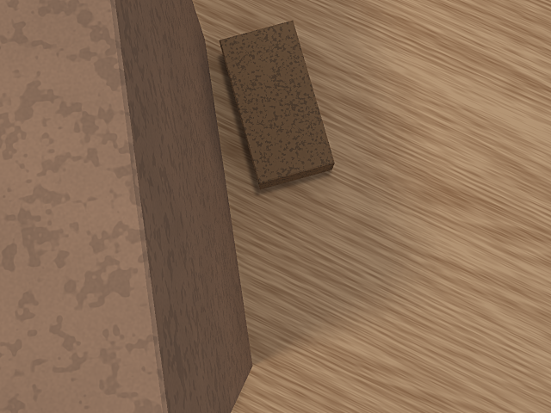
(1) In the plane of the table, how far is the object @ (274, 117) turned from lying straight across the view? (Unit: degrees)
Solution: 75°
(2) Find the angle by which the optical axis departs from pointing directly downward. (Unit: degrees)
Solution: 8°
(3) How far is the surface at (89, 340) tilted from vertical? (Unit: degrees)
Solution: 90°
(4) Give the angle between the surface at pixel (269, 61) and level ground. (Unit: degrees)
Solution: 0°
